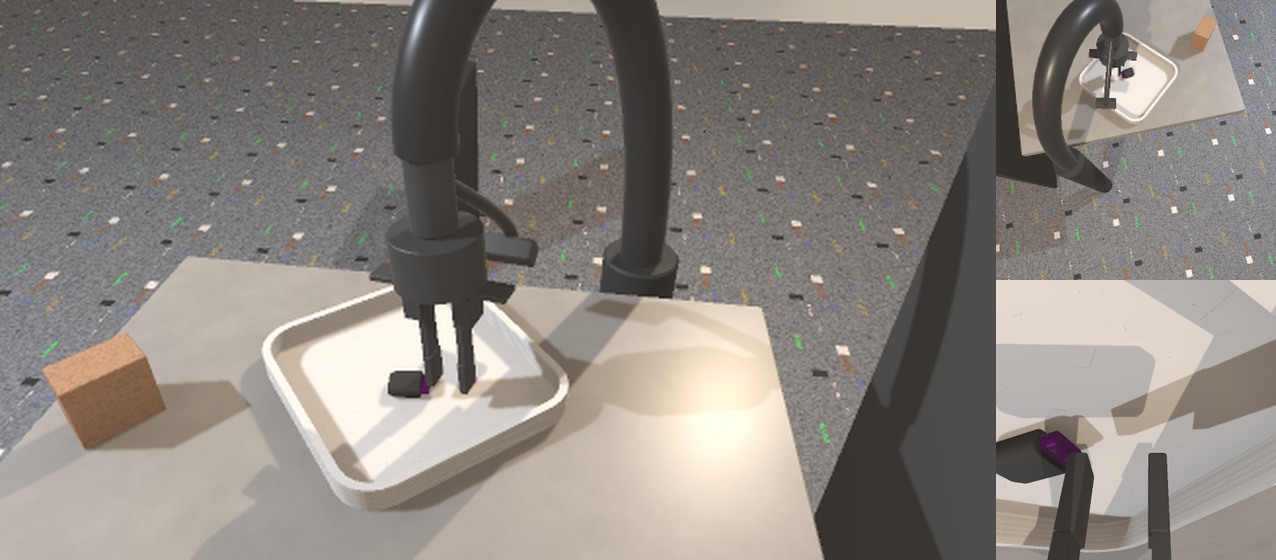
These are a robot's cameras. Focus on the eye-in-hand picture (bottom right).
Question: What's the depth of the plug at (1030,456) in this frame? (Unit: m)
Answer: 0.132 m

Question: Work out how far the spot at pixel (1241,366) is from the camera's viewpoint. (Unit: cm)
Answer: 11.2 cm

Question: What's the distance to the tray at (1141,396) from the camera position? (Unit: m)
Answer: 0.123 m

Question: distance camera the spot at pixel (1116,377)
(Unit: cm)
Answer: 11.4 cm

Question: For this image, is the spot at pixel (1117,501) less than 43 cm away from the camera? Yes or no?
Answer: yes

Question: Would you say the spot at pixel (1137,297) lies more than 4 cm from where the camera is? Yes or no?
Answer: yes

